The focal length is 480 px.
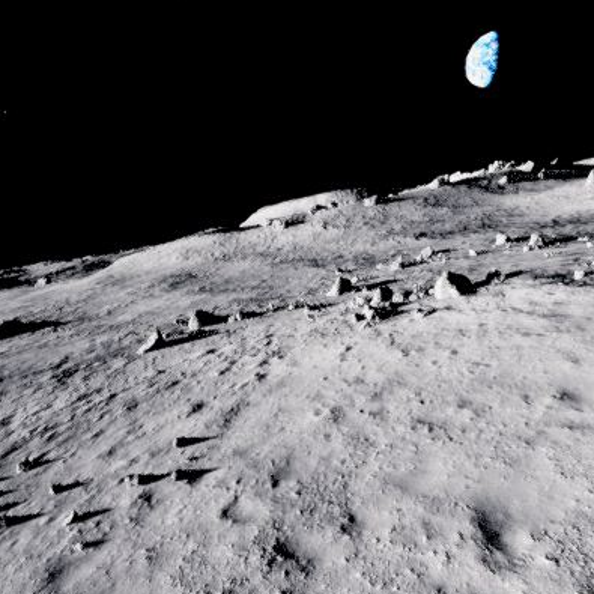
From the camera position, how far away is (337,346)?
17886 mm

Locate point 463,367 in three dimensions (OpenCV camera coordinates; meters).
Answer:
(4.19, 1.82, 11.86)

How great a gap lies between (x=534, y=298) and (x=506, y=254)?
76.2 feet

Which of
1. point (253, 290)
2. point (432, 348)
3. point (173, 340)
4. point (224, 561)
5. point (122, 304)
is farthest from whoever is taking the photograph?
point (122, 304)

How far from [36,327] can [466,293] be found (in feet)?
173

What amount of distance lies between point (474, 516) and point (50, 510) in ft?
28.6

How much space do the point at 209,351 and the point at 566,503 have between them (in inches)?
801

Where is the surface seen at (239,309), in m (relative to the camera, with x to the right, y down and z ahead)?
(-4.73, 1.19, 40.35)

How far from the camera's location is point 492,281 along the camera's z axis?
2154 cm

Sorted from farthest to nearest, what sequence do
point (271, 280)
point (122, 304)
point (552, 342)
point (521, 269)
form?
point (122, 304), point (271, 280), point (521, 269), point (552, 342)

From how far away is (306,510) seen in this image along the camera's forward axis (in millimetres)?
7587

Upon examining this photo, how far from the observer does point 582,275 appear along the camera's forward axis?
55.7 ft

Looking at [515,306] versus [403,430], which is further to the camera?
[515,306]

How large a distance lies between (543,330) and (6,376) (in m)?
30.6

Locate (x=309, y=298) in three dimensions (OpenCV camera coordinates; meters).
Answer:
(0.98, 0.29, 37.93)

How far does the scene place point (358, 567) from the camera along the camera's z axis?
600 cm

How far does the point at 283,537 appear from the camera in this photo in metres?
7.03

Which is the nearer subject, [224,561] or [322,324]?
[224,561]

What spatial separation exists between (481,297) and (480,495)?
44.2ft

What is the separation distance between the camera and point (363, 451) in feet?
29.7

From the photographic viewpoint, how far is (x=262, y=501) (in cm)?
819

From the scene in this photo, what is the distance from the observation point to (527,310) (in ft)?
49.7

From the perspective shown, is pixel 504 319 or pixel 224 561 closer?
pixel 224 561
